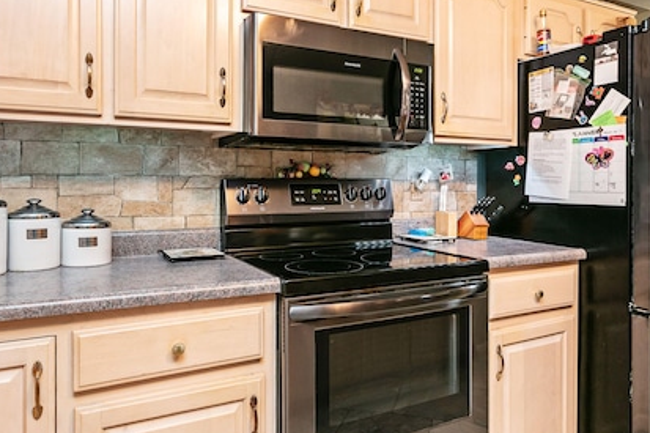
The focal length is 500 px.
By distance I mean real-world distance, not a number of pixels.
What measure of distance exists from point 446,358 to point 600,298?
74 cm

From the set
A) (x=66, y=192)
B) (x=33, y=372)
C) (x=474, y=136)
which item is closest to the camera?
(x=33, y=372)

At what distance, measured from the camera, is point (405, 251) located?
6.67 feet

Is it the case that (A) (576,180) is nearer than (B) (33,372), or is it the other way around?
(B) (33,372)

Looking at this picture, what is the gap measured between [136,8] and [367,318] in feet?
3.96

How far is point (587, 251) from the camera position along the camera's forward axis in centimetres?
203

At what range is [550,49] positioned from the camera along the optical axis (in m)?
2.22

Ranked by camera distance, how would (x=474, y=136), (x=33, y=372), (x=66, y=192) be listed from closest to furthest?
(x=33, y=372), (x=66, y=192), (x=474, y=136)

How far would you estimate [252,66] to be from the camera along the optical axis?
5.56 feet

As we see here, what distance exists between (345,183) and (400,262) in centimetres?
55

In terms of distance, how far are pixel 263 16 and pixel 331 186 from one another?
2.50 feet

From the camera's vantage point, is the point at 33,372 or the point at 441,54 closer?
the point at 33,372

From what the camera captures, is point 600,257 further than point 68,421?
Yes

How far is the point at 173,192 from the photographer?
6.40ft

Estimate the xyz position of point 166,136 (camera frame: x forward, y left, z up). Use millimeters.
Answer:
(1926, 609, 311)

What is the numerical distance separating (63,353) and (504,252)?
5.00 feet

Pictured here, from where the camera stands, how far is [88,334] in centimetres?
126

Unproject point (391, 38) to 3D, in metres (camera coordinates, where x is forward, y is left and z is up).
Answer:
(1.93, -0.26, 0.70)

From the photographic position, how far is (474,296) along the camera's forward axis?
1762 millimetres

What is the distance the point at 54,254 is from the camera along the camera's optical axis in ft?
5.33

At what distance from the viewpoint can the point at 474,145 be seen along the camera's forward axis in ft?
7.93

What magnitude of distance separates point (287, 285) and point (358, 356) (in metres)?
0.34

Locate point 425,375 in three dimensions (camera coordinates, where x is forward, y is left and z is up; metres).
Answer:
(1.70, -0.34, -0.53)
